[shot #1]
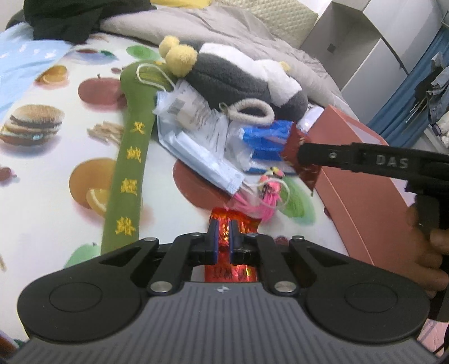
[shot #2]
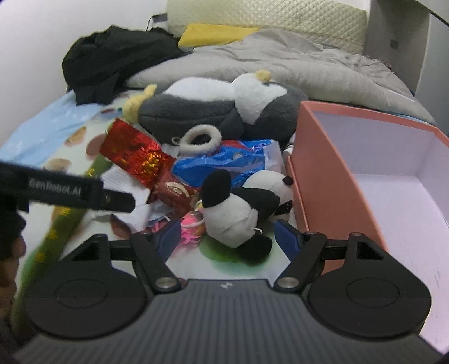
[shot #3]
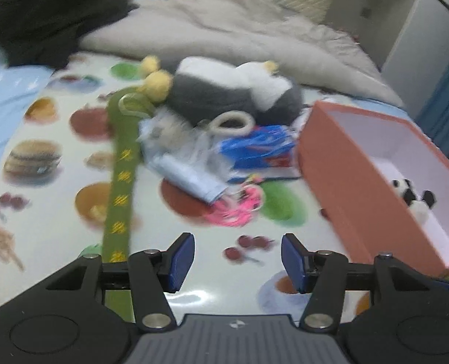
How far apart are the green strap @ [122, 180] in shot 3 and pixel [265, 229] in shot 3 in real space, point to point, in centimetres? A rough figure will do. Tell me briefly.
Somewhere around 20 centimeters.
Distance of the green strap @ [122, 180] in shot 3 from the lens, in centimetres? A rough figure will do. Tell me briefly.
About 32 centimeters from the camera.
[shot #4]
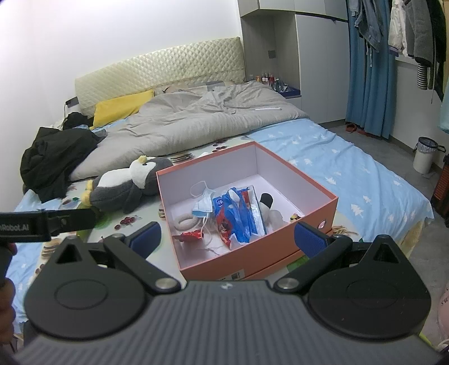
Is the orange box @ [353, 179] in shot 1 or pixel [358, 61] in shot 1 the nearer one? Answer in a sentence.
It's the orange box @ [353, 179] in shot 1.
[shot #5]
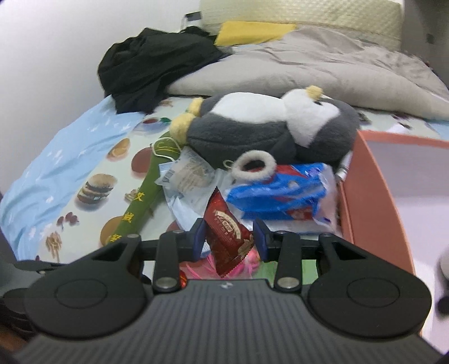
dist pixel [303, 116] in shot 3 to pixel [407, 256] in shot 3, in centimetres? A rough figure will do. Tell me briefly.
Approximately 35 centimeters.
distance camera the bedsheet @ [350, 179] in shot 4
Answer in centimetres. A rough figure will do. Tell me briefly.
Depth: 58 centimeters.
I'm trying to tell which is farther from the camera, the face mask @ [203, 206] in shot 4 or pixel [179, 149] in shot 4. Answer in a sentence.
Pixel [179, 149] in shot 4 is the more distant one.
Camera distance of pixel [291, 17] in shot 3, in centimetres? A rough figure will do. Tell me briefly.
Approximately 119 centimeters.
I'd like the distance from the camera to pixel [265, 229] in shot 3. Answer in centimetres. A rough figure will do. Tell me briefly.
Close to 37 centimeters.
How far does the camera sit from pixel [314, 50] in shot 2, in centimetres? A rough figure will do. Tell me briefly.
Roughly 91 centimeters.
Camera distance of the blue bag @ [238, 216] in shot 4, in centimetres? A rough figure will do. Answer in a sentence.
I'd estimate 41 centimeters.
